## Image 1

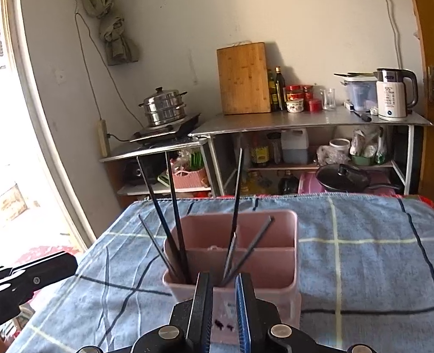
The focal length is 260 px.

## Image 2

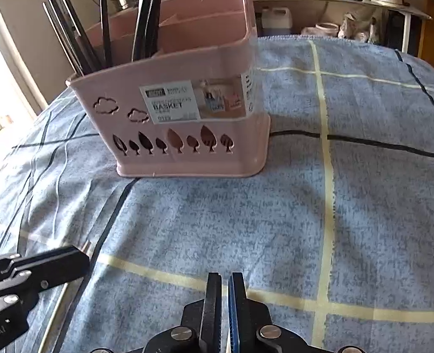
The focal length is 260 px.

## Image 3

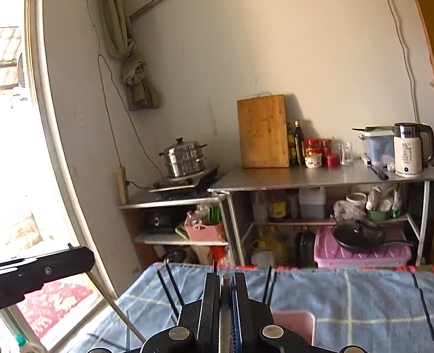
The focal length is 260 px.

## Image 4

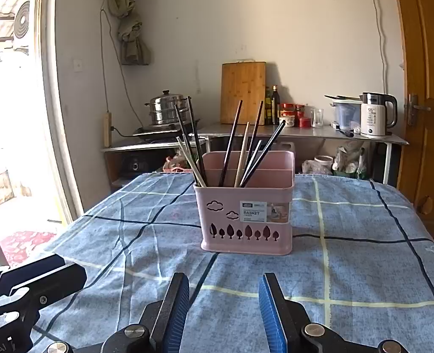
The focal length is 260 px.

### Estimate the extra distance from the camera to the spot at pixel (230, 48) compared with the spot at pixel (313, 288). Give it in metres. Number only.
1.399

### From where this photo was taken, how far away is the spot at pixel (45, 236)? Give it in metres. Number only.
1.923

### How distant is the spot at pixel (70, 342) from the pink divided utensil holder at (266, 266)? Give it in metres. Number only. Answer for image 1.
0.345

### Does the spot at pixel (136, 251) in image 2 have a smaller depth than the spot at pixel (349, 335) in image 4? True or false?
True

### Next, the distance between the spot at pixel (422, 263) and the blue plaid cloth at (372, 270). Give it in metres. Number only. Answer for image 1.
0.094

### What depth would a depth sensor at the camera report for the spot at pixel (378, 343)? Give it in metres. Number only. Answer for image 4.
0.197

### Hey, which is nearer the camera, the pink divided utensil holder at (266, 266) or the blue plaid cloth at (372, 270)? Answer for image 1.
pink divided utensil holder

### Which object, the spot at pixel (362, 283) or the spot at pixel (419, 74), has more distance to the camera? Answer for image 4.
spot at pixel (419, 74)

